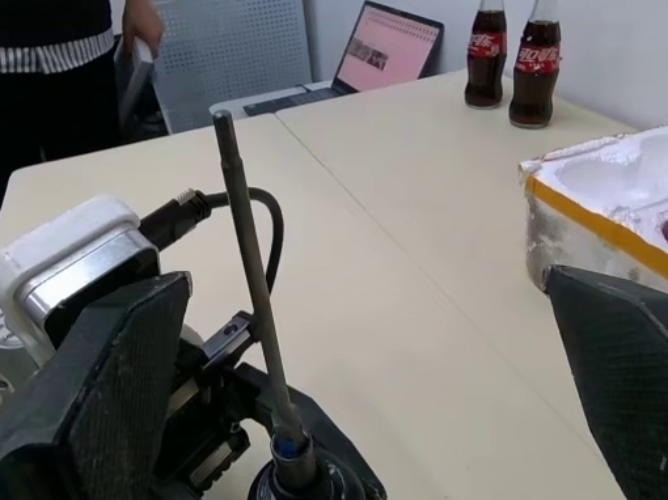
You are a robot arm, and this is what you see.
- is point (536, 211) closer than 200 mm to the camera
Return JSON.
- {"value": false}
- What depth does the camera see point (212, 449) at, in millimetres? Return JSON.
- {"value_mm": 198}
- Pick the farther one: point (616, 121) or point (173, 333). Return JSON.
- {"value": "point (616, 121)"}
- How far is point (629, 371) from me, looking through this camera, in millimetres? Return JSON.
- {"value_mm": 77}
